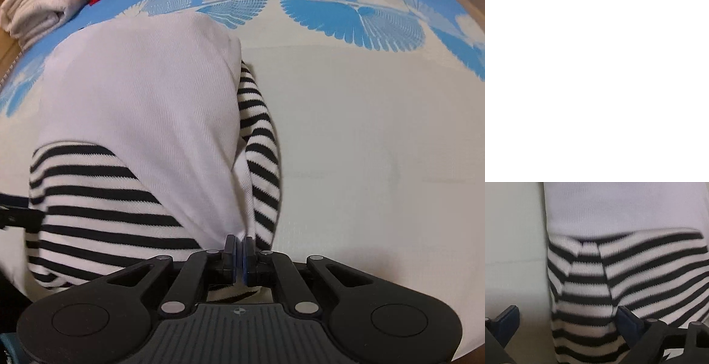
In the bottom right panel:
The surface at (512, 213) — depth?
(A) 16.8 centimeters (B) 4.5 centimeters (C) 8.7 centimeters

(A) 16.8 centimeters

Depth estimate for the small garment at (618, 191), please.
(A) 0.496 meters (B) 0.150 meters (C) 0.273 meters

(B) 0.150 meters

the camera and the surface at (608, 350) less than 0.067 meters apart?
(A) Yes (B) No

(B) No

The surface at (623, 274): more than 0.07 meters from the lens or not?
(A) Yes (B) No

(A) Yes

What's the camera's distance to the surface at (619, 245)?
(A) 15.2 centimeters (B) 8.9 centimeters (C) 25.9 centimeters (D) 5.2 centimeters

(A) 15.2 centimeters

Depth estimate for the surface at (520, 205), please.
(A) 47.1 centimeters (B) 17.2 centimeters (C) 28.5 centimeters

(B) 17.2 centimeters

